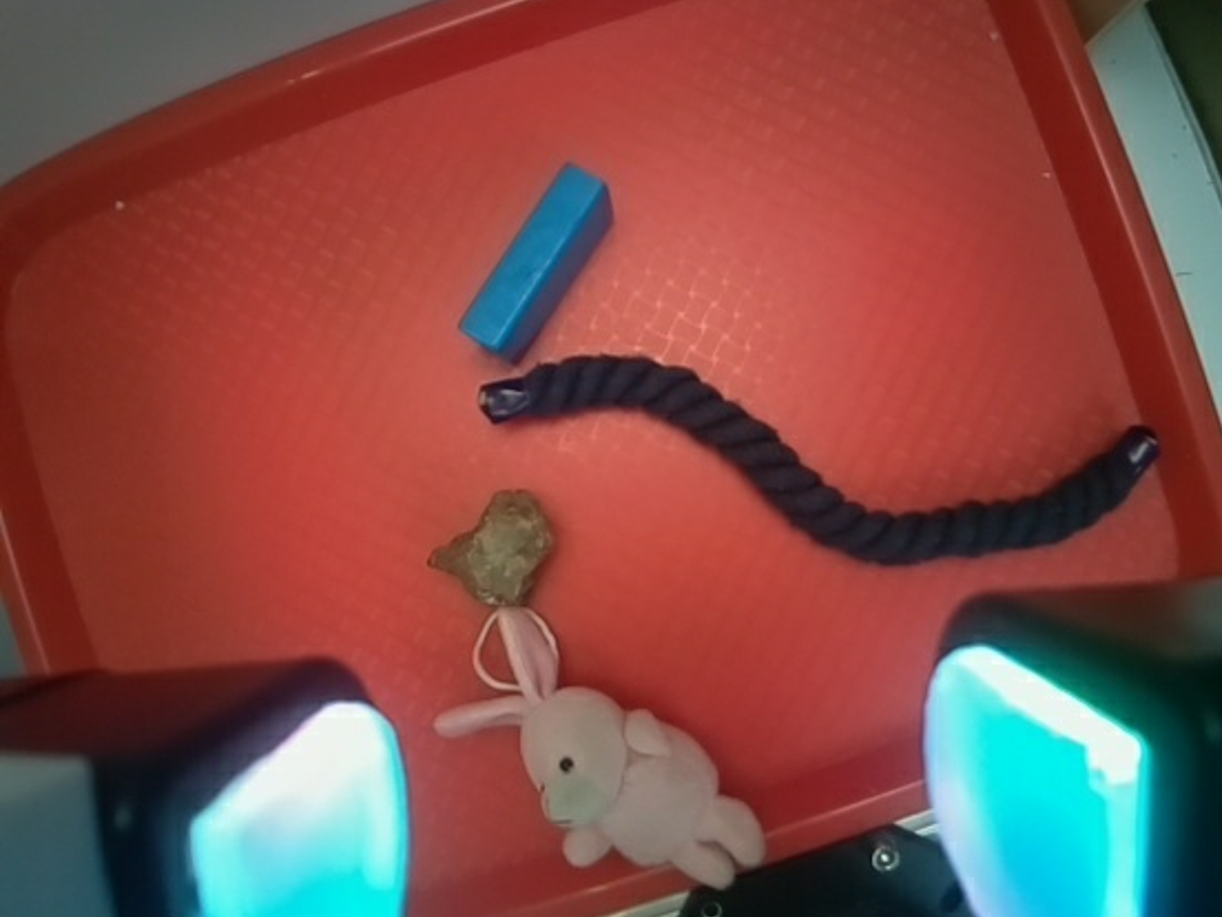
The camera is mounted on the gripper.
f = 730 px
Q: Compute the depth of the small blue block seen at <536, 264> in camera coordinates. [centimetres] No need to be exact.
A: That's 22 cm.
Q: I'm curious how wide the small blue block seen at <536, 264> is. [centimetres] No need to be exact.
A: Maybe 2 cm.
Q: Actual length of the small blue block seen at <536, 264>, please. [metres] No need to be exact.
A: Somewhere around 0.06 m.
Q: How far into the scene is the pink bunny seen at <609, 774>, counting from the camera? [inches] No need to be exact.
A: 9 in.
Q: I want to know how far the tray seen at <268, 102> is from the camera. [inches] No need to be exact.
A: 10 in.
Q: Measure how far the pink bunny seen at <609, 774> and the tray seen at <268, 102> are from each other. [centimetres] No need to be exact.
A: I'd say 25 cm.
